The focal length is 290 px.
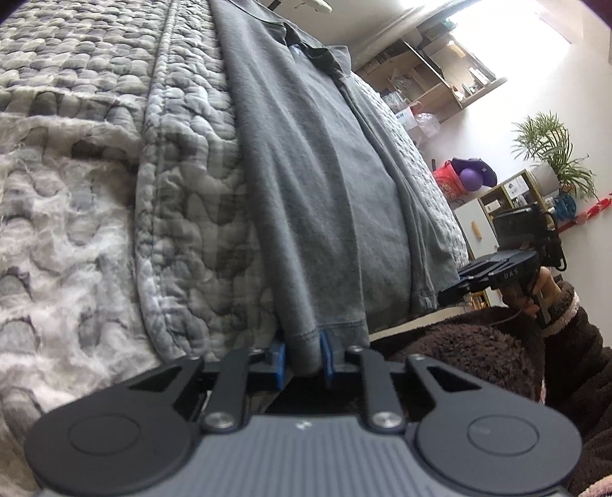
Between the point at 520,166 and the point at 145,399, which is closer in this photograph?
the point at 145,399

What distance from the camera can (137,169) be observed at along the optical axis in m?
0.123

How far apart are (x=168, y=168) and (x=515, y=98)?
2521mm

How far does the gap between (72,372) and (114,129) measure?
114mm

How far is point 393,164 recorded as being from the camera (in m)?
0.306

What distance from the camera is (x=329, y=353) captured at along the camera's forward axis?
11.2 cm

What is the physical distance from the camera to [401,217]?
28.9 centimetres

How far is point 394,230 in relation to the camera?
27.0 cm

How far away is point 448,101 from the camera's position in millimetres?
1838

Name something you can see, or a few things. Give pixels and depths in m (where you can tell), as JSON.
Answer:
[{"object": "grey shirt", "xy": [317, 183], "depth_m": 0.186}, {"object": "red container", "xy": [449, 179], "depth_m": 1.731}, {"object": "quilted bedspread", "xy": [95, 190], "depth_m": 0.104}, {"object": "potted plant", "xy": [550, 149]}, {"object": "purple ball", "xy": [469, 177], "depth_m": 1.649}]

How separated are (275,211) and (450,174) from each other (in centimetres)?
197.1

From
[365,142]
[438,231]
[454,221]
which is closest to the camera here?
[365,142]

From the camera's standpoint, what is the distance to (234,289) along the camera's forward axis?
153 millimetres

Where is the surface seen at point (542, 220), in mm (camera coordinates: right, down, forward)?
(316, -66, 276)

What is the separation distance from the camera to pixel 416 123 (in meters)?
1.776

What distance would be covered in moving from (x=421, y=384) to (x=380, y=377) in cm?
1.3

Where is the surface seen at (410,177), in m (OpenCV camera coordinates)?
(0.144, -0.123, 0.349)

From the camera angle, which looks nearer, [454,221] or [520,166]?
[454,221]
